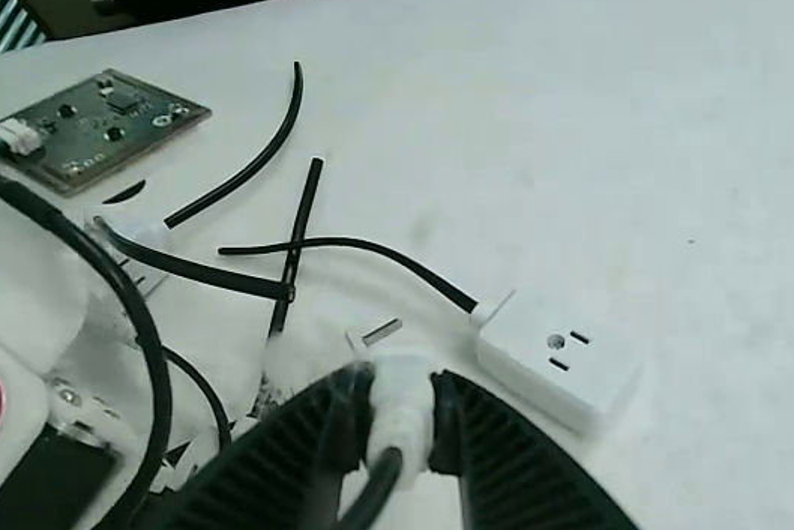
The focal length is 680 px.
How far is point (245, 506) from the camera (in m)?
0.09
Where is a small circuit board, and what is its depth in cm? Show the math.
Position in the image: (92, 126)
Opposite edges: (19, 168), (159, 87)
Apparent span = √((159 - 19)² + (168 - 87)²) = 162 px
True span ≈ 8.3 cm
Depth = focal length × true span / apparent span = 680 × 8.3 / 162 = 34.8 cm
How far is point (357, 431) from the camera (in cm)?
12.0
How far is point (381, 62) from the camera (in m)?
0.34
